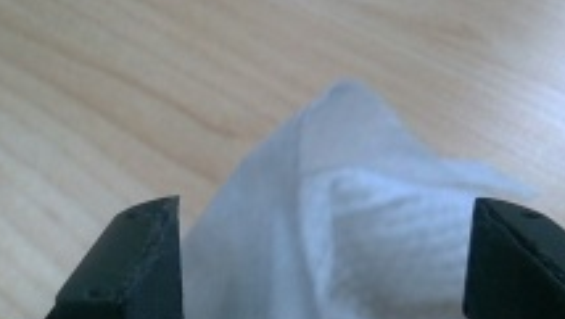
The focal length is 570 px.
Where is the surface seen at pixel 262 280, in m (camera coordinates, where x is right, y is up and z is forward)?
(-0.004, -0.024, 0.113)

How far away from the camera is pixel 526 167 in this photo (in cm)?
16.8

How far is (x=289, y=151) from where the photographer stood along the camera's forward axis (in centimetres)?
14.5

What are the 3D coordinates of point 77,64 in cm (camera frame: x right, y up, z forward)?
(-5.9, 2.7, 16.8)

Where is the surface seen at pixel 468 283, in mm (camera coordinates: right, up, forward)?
(32, -22, 98)

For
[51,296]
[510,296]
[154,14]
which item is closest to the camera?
[510,296]

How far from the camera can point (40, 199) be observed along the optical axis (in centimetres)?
13.7

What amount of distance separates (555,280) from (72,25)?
0.156 m

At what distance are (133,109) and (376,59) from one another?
0.080 metres

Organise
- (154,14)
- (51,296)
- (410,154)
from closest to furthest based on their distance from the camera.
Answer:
(51,296), (410,154), (154,14)

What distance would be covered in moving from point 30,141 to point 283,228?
7.3 cm

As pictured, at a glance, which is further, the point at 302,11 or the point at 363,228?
the point at 302,11

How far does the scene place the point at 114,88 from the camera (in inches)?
6.47

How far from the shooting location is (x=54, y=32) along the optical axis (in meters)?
0.175

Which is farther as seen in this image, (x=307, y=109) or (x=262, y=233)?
(x=307, y=109)

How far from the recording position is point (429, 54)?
196 millimetres

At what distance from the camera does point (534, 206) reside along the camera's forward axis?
15.9 centimetres

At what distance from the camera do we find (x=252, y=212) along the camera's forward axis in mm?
128

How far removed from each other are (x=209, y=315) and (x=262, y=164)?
0.046 meters

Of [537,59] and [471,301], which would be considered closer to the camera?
[471,301]

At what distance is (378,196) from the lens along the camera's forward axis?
13.0cm

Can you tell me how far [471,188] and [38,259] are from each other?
107mm
